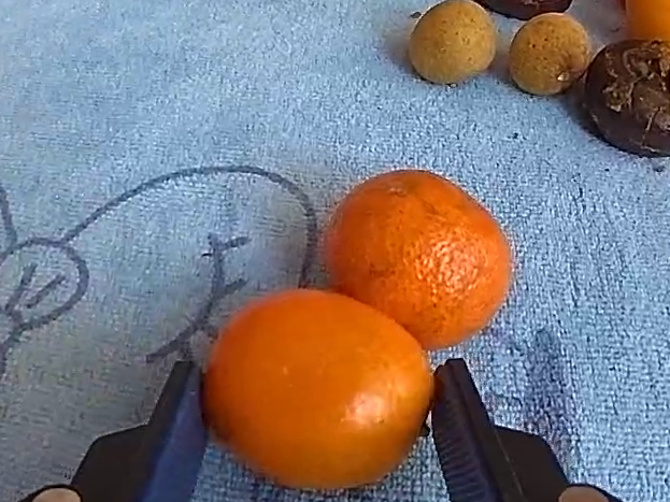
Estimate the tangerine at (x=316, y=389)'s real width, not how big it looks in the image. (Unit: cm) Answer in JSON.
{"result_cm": 3.8}
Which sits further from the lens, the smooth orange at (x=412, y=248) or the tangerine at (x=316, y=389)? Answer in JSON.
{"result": "smooth orange"}
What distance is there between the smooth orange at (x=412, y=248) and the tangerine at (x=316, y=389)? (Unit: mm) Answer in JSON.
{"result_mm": 36}
